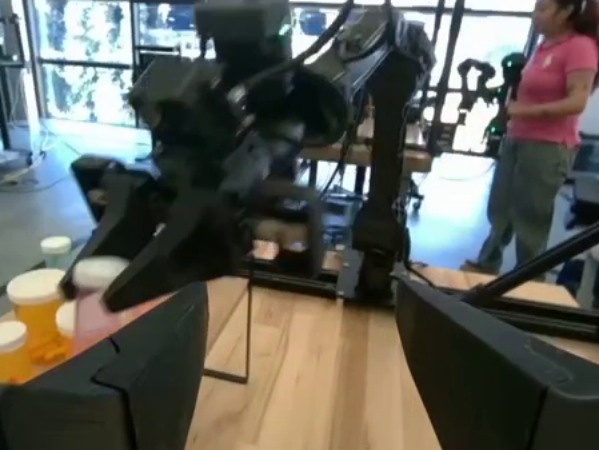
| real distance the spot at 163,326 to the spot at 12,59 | 4.74 m. |
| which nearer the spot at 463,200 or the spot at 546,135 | The spot at 546,135. |
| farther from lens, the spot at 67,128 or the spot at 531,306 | The spot at 67,128. |
